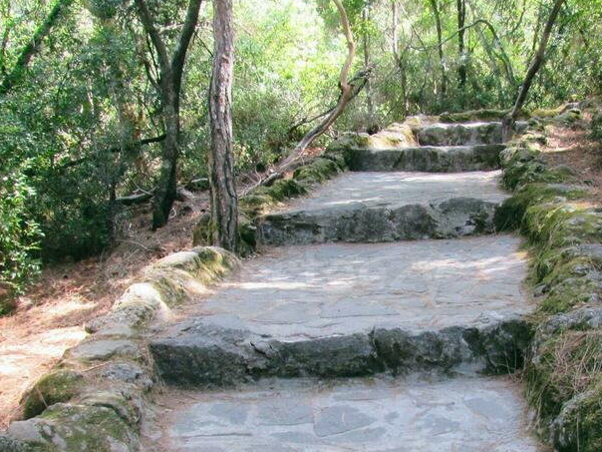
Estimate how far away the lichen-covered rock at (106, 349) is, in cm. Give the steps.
Edges: (62, 357), (138, 341)
True size: about 37.7 cm
Size in pixels = sqrt((138 - 62)^2 + (357 - 341)^2) = 78 px
Focal length: about 750 px
Depth = focal length * true size / size in pixels = 750 * 37.7 / 78 = 362.5 cm
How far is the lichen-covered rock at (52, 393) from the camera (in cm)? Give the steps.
Edges: (21, 406), (83, 376)
True size: about 29.7 cm
Size in pixels = sqrt((83 - 21)^2 + (406 - 376)^2) = 69 px
Depth = focal length * true size / size in pixels = 750 * 29.7 / 69 = 322.8 cm
